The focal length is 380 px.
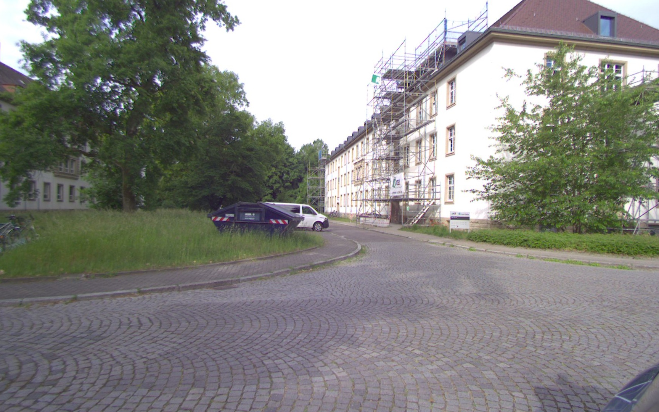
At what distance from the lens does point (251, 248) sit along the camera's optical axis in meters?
11.9

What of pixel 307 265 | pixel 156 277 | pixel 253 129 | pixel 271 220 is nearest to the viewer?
pixel 156 277

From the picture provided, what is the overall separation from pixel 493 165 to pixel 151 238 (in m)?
16.5

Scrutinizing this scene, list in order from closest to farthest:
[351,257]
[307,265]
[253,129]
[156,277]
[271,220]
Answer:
1. [156,277]
2. [307,265]
3. [351,257]
4. [271,220]
5. [253,129]

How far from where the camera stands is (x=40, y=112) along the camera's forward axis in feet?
82.3

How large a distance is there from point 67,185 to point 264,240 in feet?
164

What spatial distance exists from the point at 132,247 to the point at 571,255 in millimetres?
14284

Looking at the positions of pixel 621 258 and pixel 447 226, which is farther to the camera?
pixel 447 226

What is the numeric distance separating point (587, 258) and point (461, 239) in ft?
22.9

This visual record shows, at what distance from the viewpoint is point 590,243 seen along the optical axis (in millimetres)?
14853

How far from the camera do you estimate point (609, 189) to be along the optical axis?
1668cm

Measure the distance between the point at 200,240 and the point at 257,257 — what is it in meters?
2.12

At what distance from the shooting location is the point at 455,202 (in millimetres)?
27588

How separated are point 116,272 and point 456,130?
24.7 m

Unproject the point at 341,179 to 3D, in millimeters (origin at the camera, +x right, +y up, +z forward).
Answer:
(2182, 4664, 69804)

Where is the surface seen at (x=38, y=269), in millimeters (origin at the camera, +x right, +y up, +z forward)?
(-6257, -1304, 8011)

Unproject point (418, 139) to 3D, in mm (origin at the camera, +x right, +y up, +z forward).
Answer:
(8056, 5791, 34597)

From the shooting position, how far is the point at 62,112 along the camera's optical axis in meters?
24.8

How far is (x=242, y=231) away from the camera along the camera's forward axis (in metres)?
13.0

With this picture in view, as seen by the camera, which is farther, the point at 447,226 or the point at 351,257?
the point at 447,226

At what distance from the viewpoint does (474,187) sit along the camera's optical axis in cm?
2513

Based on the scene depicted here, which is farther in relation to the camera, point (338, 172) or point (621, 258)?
point (338, 172)

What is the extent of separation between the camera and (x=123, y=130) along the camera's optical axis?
3121 cm
